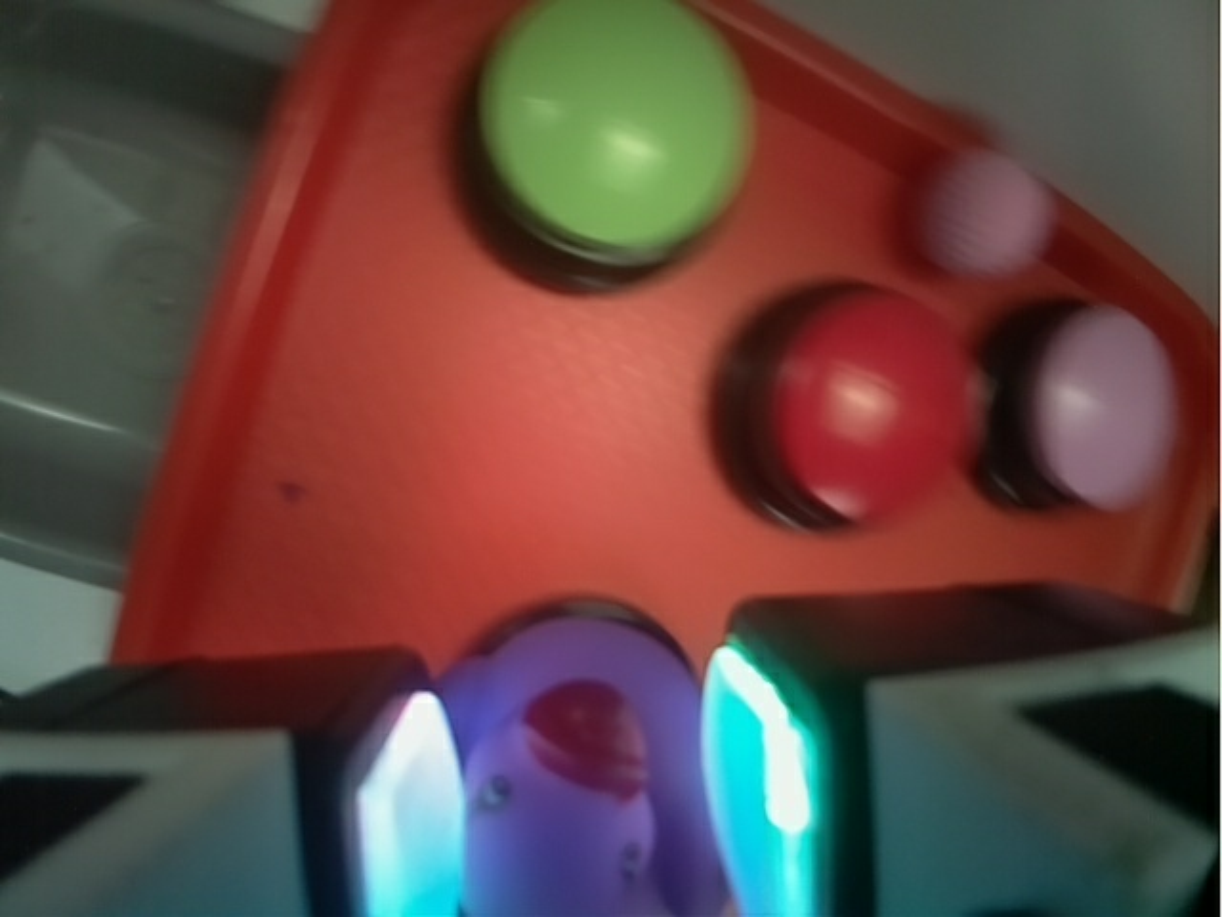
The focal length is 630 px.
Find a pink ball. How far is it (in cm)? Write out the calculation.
Location: (978, 213)
Edge pixels: (947, 270), (1020, 168)
Size in pixels = √((1020 − 947)² + (270 − 168)²) = 125 px
Real size ≈ 3.9 cm
Depth = focal length × real size / size in pixels = 630 × 3.9 / 125 = 19.7 cm
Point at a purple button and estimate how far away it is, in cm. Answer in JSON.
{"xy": [575, 648], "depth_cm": 17.8}
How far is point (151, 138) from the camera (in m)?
0.169
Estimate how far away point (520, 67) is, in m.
0.155
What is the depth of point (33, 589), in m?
0.171
